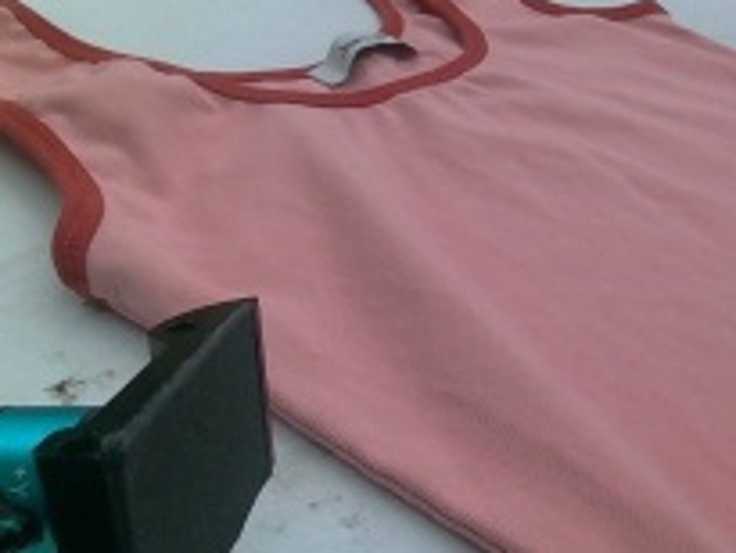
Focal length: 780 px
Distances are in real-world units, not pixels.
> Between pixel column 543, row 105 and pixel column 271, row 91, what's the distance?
107 mm
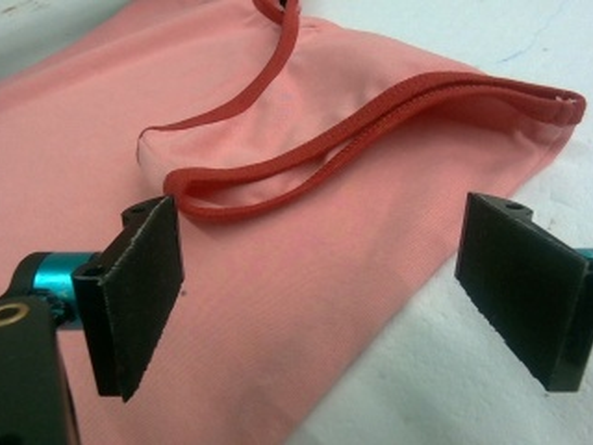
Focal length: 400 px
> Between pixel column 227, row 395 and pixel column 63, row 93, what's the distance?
235 mm
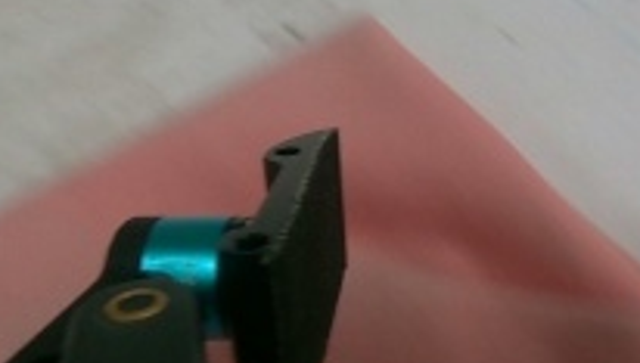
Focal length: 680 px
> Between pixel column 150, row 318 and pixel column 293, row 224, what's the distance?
20 mm
